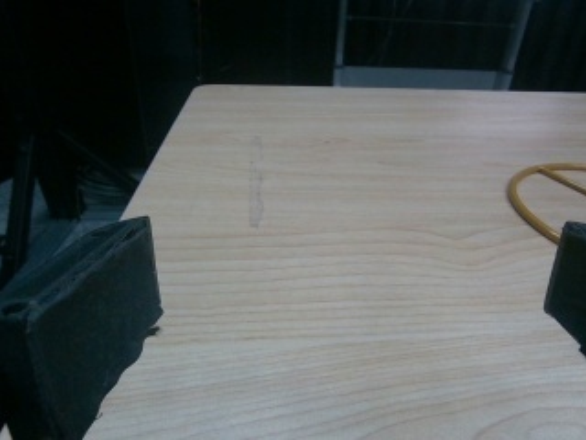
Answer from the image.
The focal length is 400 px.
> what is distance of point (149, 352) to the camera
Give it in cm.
16 cm.
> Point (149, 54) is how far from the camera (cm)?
125 cm.
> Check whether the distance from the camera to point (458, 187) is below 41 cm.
Yep.
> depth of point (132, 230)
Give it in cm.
8 cm.
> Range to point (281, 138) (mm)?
368 mm.
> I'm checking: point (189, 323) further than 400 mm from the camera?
Nope.
